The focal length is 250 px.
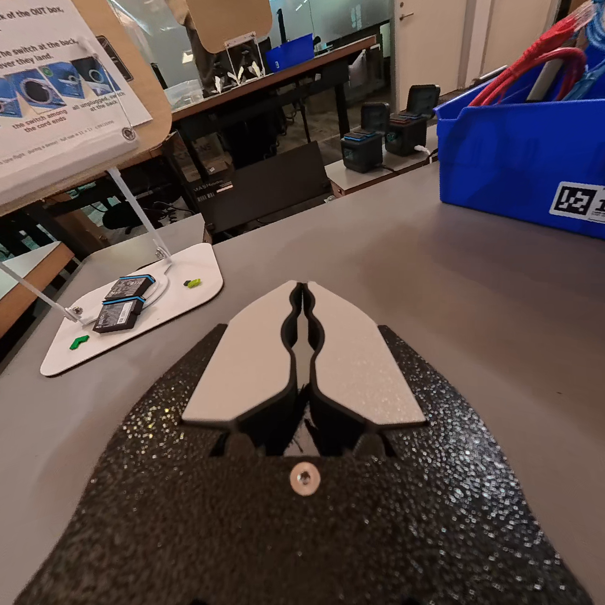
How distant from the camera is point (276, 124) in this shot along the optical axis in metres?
1.820

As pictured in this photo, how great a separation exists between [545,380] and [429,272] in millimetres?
120

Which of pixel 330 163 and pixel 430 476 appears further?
pixel 330 163

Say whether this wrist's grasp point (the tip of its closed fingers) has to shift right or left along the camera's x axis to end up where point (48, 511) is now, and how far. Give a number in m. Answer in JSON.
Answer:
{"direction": "left", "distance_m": 0.177}

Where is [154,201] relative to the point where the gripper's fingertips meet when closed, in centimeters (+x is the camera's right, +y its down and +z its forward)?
(-108.5, -72.9, 171.3)

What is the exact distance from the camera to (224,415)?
2.55 inches

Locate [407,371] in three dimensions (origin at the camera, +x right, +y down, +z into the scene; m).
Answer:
(0.032, 0.021, 0.077)

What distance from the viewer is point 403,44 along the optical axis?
3.083 meters

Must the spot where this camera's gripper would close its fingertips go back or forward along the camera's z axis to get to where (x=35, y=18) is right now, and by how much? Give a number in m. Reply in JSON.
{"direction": "forward", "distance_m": 0.086}

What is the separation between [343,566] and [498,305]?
0.218 metres

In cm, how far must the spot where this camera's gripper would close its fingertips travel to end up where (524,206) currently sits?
25.6

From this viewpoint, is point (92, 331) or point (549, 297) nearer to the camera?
point (549, 297)

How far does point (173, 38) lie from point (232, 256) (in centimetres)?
374.2

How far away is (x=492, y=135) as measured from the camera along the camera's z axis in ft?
0.765

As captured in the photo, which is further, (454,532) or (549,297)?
(549,297)

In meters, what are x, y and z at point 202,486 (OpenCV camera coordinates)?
(-0.019, 0.035, 0.048)

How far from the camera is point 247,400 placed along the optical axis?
0.068 m

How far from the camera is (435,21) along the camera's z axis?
302.7cm

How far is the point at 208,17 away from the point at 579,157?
155.4 cm

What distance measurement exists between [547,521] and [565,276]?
177 mm

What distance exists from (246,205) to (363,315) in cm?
45.4

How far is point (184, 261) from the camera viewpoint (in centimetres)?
38.9

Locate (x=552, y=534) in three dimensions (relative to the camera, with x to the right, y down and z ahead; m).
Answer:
(0.109, 0.101, 0.111)

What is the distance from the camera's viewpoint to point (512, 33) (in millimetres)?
3275

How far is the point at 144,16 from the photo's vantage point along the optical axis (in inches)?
99.04

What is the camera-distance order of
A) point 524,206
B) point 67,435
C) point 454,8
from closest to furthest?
point 67,435 < point 524,206 < point 454,8

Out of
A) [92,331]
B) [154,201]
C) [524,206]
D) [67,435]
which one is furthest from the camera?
[154,201]
